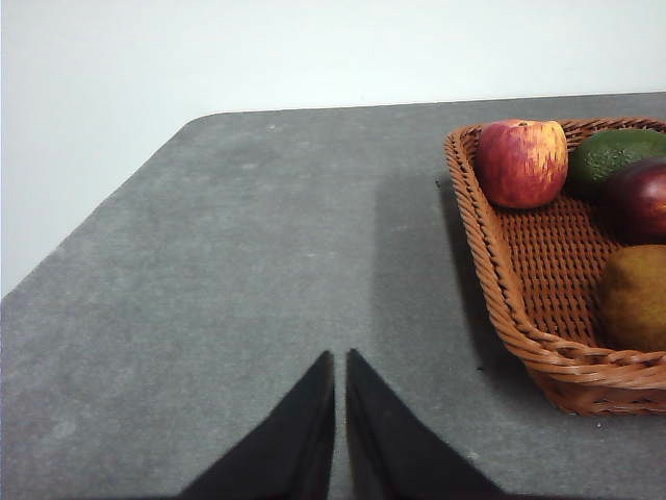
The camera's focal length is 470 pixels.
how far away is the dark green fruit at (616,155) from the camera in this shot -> Approx. 14.2 inches
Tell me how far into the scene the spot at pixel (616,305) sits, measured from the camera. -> Approx. 10.2 inches
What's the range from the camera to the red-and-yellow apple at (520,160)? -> Approx. 13.9 inches
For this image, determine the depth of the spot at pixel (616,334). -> Approx. 10.2 inches
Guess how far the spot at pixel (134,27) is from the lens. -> Approx. 26.4 inches
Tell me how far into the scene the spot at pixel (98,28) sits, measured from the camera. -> Approx. 26.6 inches
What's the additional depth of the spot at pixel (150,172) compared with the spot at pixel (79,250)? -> Approx. 5.9 inches
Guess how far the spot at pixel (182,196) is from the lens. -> Approx. 19.2 inches
